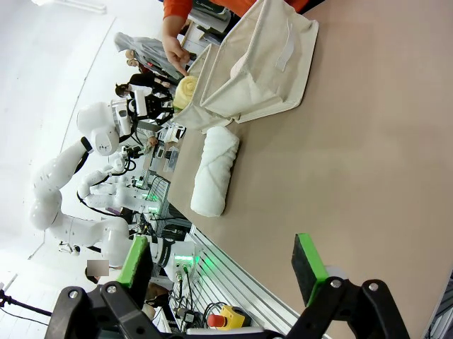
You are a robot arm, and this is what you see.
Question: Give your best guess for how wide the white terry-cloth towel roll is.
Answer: 7.9 centimetres.

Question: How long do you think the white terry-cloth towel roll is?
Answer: 21.6 centimetres.

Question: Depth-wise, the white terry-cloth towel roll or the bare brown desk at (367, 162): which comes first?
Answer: The bare brown desk.

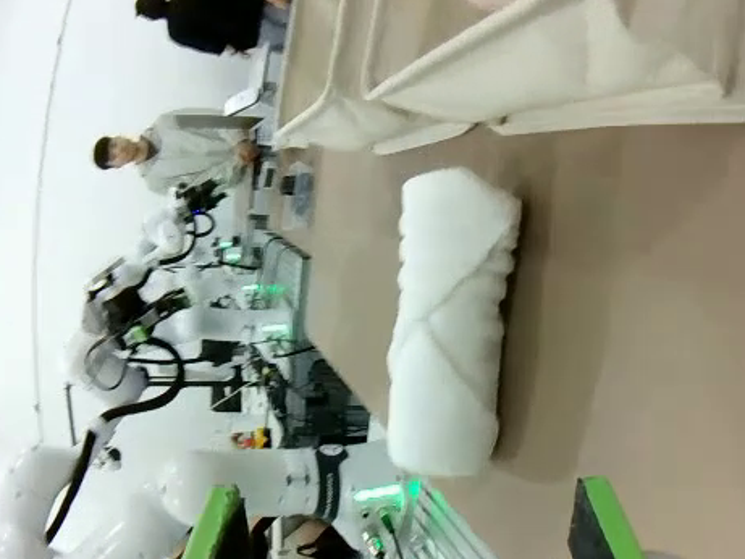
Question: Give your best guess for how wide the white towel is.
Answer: 7.6 centimetres.

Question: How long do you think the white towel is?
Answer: 21.5 centimetres.

